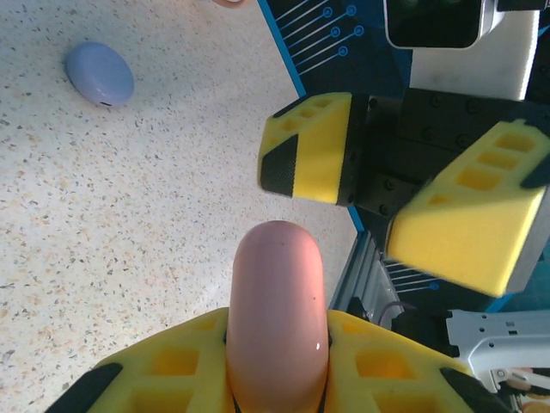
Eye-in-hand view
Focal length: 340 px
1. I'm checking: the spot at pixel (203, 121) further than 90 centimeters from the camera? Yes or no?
no
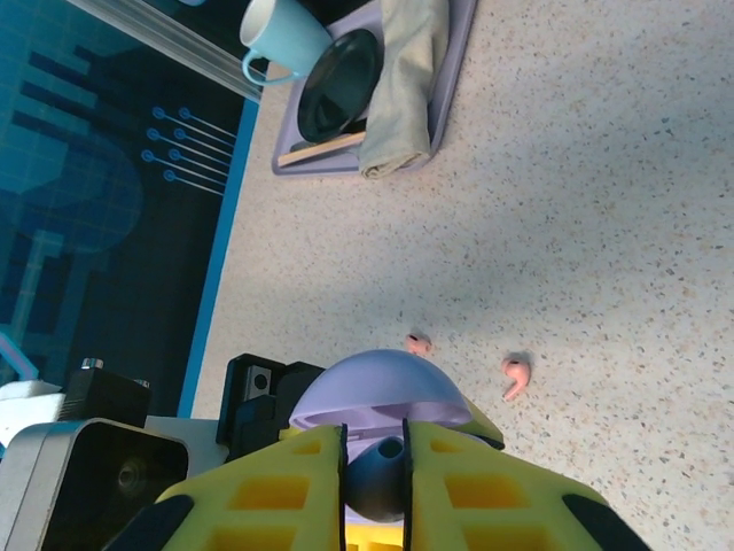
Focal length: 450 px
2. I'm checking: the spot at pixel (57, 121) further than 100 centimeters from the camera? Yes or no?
no
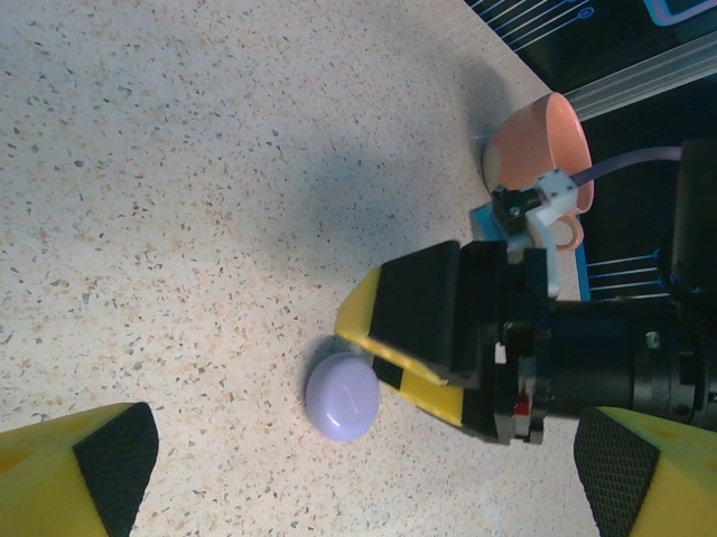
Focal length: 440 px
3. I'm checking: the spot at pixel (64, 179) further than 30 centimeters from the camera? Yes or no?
no
